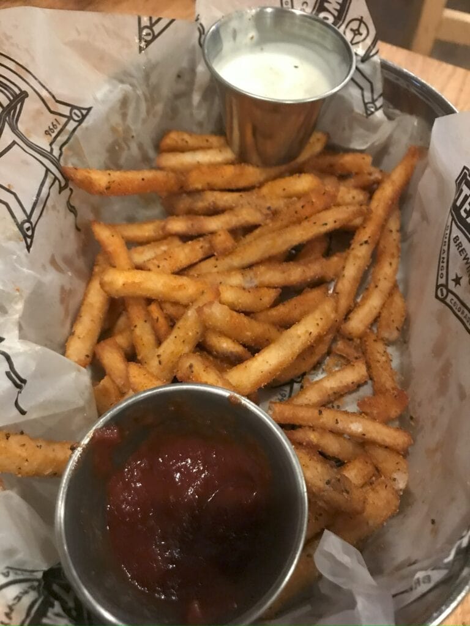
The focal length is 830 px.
Q1. Depth reading at the ranch dressing? (in mm) Tell me briefly.
A1. The ranch dressing sits about 336 millimetres away.

Q2. distance camera the small stainless steel cup located at (266,114)
(in mm) Tell me briefly.
A2. The small stainless steel cup located at (266,114) sits about 320 millimetres away.

Q3. From this vantage point, how far off is point (59,425)? (in mm) Tell me briefly.
A3. Maybe 288 millimetres.

Q4. Work out how far the dip cup rim located at (285,11) is from the camera's viewpoint. (in mm) Tell me briefly.
A4. Approximately 337 millimetres.

Q5. Looking at this photo, what's the depth of the seasoned french fry located at (342,424)? (in mm) Tell me briefly.
A5. Estimated at 294 millimetres.

Q6. What's the z-distance of point (274,159) from the camera? (in mm) Tell me briefly.
A6. The depth is 337 millimetres.

Q7. From this vantage point, how far off is point (100,43)? (in mm) Tell me briefly.
A7. Around 319 millimetres.

Q8. I'd like the distance from the camera to point (391,450). (in mm) Tell me briefly.
A8. Around 300 millimetres.

